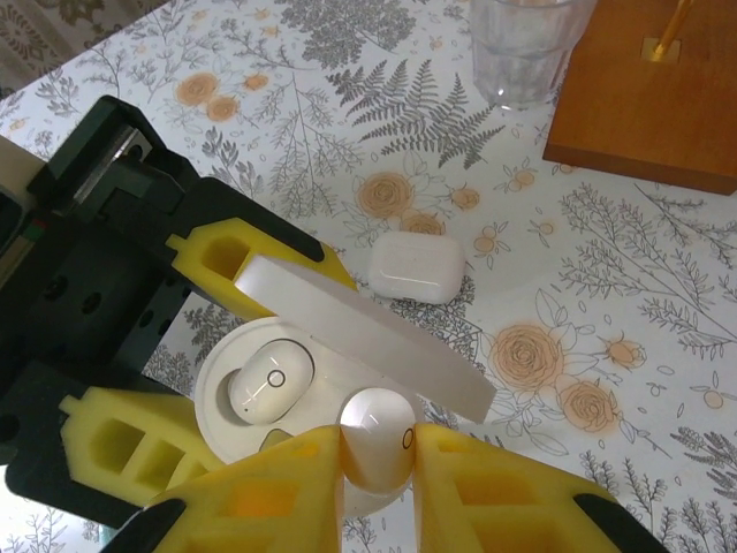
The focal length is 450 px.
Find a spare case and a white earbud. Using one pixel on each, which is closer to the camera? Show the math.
Spare case: at (417, 269), depth: about 27.6 cm
White earbud: at (377, 432), depth: about 8.9 cm
Depths: 8.9 < 27.6
Closer to the camera: white earbud
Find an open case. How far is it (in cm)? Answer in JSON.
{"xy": [213, 398], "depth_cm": 10.7}
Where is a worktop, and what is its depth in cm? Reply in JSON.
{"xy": [599, 300], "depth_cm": 27.2}
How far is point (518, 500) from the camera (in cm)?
6.9
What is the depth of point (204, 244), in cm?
11.4
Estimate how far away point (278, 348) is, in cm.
10.6
